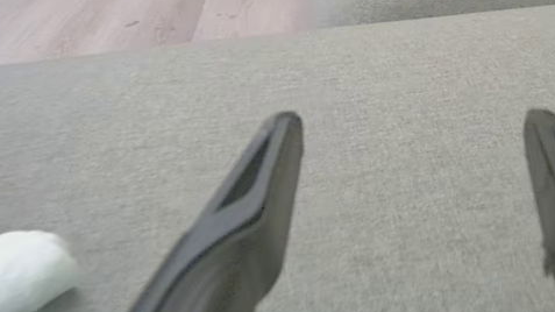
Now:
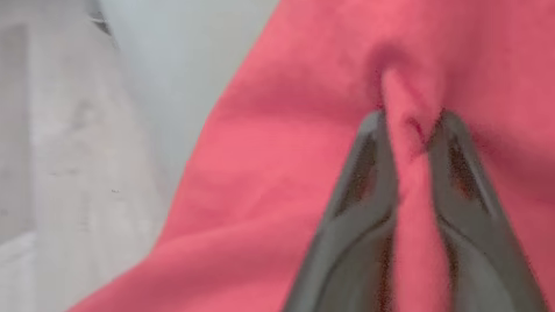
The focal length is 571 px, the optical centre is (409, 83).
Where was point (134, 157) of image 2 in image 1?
[282, 20]
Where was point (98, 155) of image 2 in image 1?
[255, 11]
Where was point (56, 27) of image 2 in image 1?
out of view
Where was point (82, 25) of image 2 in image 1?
out of view
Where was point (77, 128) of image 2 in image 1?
out of view
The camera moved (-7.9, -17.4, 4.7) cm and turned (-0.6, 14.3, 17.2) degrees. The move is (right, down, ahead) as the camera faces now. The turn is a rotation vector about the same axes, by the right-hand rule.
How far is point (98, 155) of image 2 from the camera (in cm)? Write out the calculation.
Match in image 1: (255, 11)
Lens distortion: small
Corrected for the turn = (255, 11) rotated by (0.6, -14.3, -17.2) degrees = (71, 74)
Disparity in y = 74 − 155 = -81 px
Pixels from centre = 74 − 83 = -9 px
Depth = (focal length × move down − pixels from centre × move ahead) / disparity = (571 × (-17.4) − (-9) × 4.7) / (-81) = (-9935.4 − (-42.3)) / (-81) = -9893.1 / (-81) = 122.1 cm
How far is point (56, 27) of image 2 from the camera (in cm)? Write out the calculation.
Match in image 1: out of view, so can't triangulate
Depth ≈ 183.4 cm
